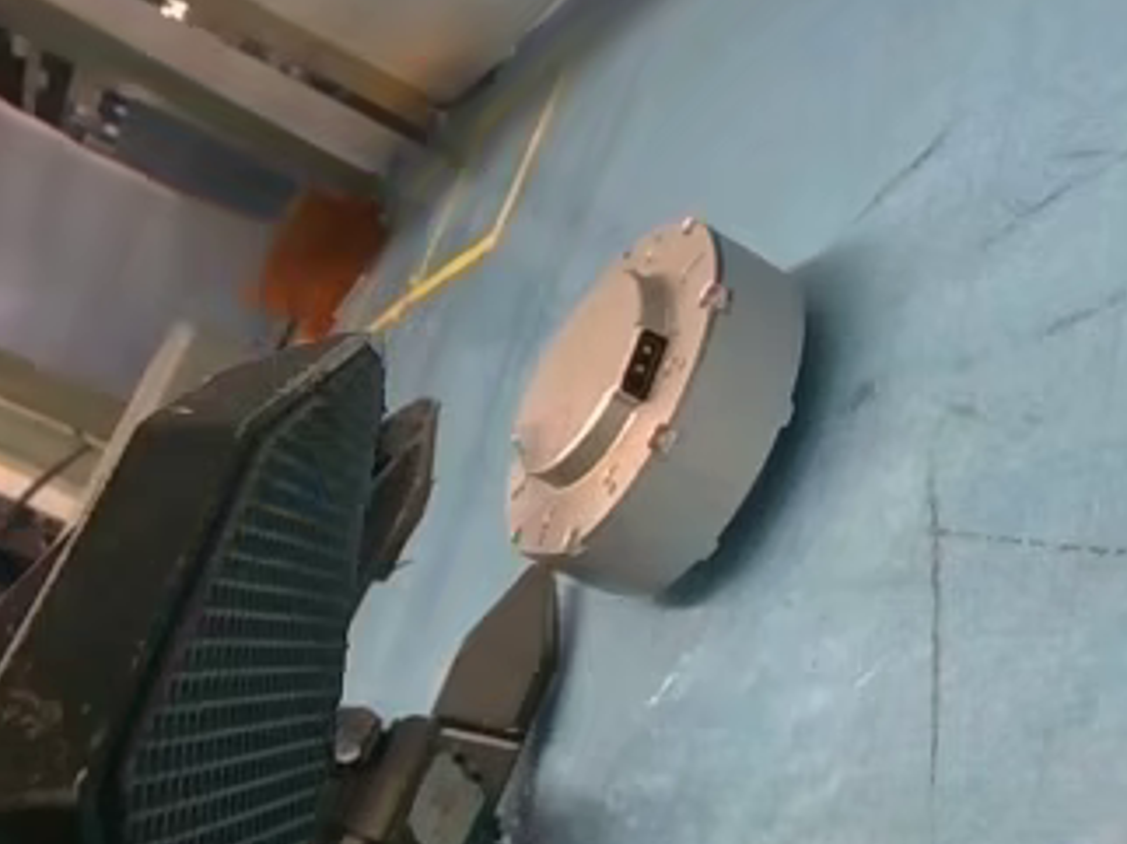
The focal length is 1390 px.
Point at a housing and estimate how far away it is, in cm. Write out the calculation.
Location: (663, 397)
Edges: (564, 573), (742, 247)
Size in pixels = sqrt((742 - 564)^2 + (573 - 247)^2) = 371 px
Real size ≈ 9.8 cm
Depth = focal length * real size / size in pixels = 1390 * 9.8 / 371 = 36.7 cm
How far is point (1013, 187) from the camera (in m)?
0.329
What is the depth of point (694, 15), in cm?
67.5
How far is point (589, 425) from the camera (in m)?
0.359
